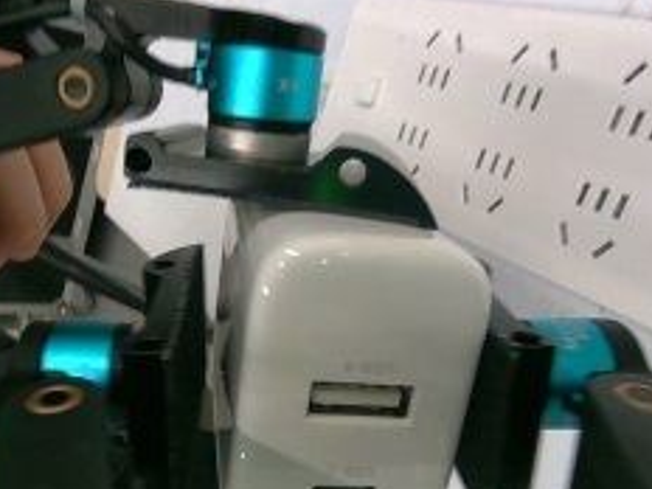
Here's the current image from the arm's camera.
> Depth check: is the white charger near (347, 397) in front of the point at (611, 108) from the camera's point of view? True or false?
true
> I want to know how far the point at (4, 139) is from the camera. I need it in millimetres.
~66 mm
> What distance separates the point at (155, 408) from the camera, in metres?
~0.086 m
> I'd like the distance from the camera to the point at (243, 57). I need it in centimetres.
~6.4 cm
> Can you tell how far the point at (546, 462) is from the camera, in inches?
~9.6 in
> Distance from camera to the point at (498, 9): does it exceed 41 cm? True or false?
false
